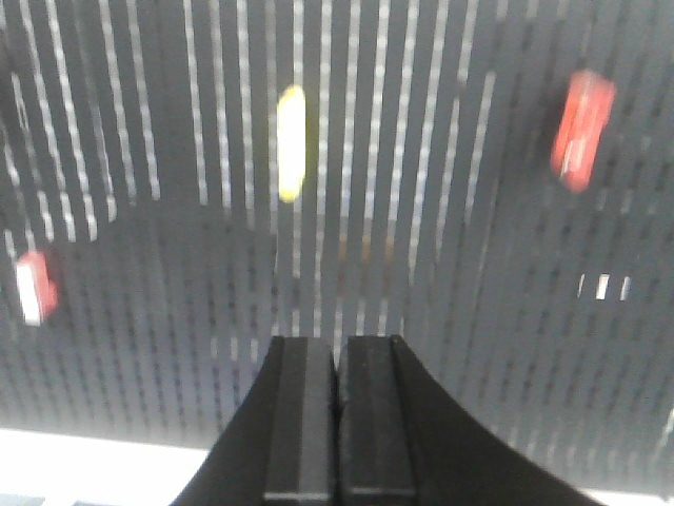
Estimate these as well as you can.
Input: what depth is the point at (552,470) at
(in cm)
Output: 43.9 centimeters
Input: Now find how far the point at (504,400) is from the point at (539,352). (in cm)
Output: 5.1 centimeters
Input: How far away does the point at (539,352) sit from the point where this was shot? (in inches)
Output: 15.3 inches
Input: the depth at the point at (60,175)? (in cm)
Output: 35.4 centimeters
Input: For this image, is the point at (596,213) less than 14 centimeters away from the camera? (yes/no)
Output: no
